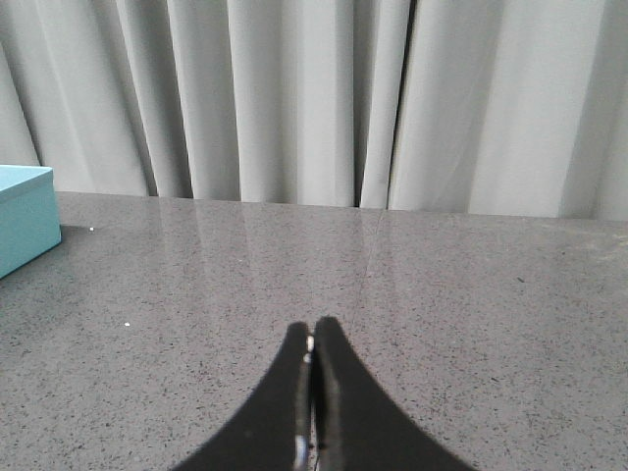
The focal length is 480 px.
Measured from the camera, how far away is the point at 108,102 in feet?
2.53

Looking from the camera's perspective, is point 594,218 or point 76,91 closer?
point 594,218

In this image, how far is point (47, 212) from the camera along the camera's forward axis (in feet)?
2.01

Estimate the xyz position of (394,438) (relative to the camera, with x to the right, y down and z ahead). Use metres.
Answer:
(0.012, 0.030, 0.067)

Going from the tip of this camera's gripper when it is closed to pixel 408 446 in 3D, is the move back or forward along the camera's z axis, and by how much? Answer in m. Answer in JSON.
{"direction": "back", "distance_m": 0.051}

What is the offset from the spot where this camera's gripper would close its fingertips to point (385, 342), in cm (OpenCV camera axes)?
(6.4, 7.5, 31.9)

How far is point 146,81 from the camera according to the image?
2.458 feet

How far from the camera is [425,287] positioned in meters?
0.52

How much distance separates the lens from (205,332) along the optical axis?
1.502 ft

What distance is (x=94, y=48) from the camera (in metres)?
0.74

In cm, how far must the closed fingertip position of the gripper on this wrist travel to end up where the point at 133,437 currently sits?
28.9

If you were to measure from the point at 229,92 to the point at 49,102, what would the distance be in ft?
1.01

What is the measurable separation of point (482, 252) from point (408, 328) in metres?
0.19

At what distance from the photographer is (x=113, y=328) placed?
46.9 cm

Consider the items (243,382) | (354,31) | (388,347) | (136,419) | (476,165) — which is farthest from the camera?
(476,165)

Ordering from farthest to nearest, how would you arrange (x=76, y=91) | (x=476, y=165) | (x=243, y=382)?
(x=76, y=91) > (x=476, y=165) > (x=243, y=382)

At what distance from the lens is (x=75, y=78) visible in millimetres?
756

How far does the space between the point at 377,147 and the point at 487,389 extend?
15.46 inches

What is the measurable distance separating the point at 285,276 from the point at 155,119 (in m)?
0.39

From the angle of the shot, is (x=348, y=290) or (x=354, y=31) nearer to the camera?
(x=348, y=290)

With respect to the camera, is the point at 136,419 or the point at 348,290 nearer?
the point at 136,419

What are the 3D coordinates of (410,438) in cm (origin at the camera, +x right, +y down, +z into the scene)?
(1.4, 3.0, 6.7)

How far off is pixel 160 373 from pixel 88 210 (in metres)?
0.44

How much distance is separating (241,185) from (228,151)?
0.226 ft

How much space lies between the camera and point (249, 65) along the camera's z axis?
2.294 ft

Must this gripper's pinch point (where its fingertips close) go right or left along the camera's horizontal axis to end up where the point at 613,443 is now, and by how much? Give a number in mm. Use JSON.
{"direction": "right", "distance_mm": 201}

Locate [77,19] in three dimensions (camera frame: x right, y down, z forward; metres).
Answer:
(-0.346, -0.303, 0.721)
